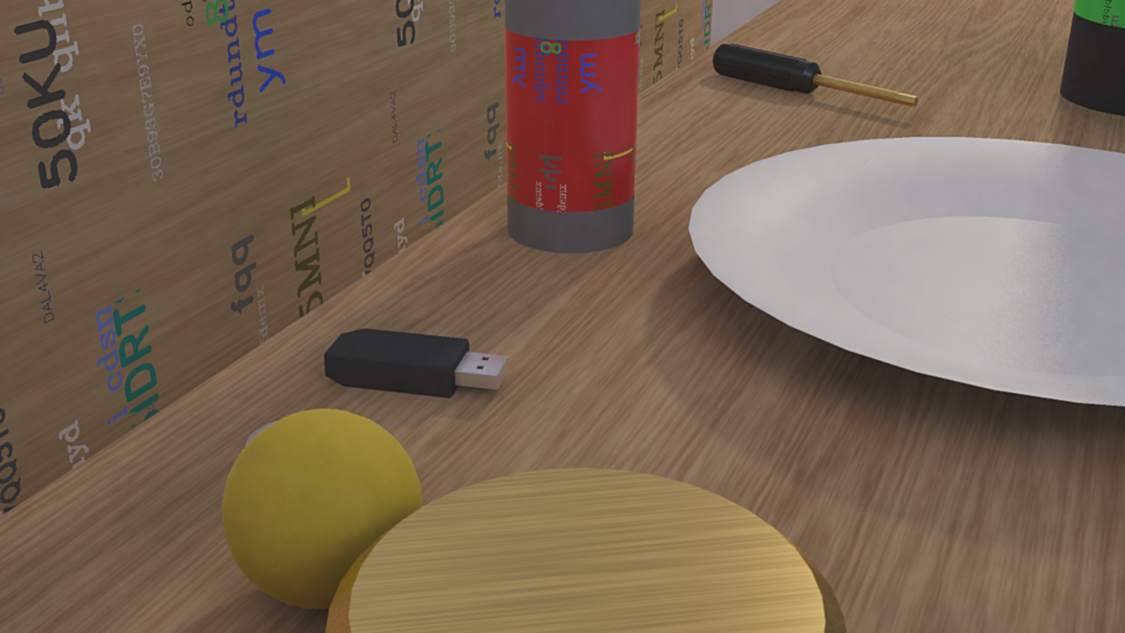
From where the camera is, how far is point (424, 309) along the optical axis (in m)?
0.391

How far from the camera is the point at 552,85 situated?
40.9cm

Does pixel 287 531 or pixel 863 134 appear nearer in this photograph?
pixel 287 531

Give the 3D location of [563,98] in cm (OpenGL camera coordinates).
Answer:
(0.0, 7.0, -41.0)

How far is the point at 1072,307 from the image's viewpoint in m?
0.386

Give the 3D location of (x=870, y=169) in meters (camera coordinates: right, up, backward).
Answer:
(0.115, 0.055, -0.472)

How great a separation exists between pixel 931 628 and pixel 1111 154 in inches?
11.18

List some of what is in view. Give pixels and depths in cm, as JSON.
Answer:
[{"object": "ball", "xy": [314, 502], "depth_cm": 23.7}, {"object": "USB stick", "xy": [410, 363], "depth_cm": 33.7}]

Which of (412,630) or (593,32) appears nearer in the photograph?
(412,630)

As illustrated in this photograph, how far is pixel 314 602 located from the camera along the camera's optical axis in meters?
0.245

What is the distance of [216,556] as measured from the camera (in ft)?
0.900

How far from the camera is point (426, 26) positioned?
85.3 centimetres

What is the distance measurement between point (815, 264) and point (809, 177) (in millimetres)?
62

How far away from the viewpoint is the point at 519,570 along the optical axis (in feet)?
0.698

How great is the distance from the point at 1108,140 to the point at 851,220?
183 millimetres

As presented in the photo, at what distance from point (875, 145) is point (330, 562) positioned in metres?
0.316

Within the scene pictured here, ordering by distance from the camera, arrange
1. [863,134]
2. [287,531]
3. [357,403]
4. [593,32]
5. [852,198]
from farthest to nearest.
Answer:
1. [863,134]
2. [852,198]
3. [593,32]
4. [357,403]
5. [287,531]

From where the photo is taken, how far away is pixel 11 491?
58.5cm
